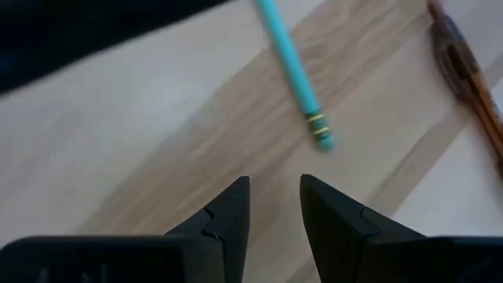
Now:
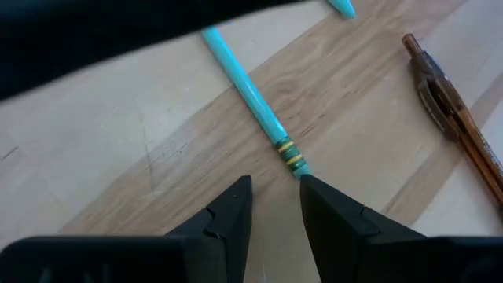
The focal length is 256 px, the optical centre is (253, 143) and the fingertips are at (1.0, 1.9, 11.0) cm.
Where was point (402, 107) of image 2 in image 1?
[421, 70]
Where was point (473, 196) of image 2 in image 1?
[477, 151]
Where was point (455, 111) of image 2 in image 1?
[469, 74]
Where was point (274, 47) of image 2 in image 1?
[304, 12]
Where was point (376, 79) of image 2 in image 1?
[398, 43]
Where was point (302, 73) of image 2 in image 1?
[330, 37]
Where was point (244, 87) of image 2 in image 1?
[283, 47]
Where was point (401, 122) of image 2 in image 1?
[419, 85]
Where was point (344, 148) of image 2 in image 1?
[366, 110]
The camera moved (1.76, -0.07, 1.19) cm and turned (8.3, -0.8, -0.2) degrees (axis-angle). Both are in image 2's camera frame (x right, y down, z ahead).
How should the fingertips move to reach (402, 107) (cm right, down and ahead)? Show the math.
In image 1: (421, 70)
Lens distortion: small, but the parallax is too slight for a reliable depth
Estimated depth ~ 12.7 cm
Right of the camera = (x - centre x) * depth / focal length = (402 - 253) * 12.7 / 256 = 7.4 cm
Down from the camera = (y - centre y) * depth / focal length = (107 - 143) * 12.7 / 256 = -1.8 cm
From the fingertips = (right, down, depth) - fingertips = (7.4, -1.8, 12.7) - (1.0, 1.9, 11.0) = (6.4, -3.7, 1.7) cm
Is that point where the fingertips would close? no
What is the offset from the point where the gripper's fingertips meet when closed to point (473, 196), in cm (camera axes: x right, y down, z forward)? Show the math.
In image 1: (477, 151)
Lens distortion: small
Without the rotation = (477, 151) rotated by (-8.3, 0.8, 0.2) degrees = (487, 190)
Disparity in x = 487 - 473 = 14 px
Pixels from centre = 487 - 253 = 234 px
Depth = (focal length * move right - pixels from centre * move ahead) / disparity = (256 * 1.76 - 234 * 1.19) / 14 = (450.56 - 278.46) / 14 = 172.1 / 14 = 12.3 cm
Right of the camera ~ 10.8 cm
Down from the camera ~ 2.6 cm
From the fingertips = (right, down, depth) - fingertips = (10.8, 2.6, 12.3) - (1.0, 1.9, 11.0) = (9.8, 0.7, 1.3) cm
Is that point where the fingertips would close? no
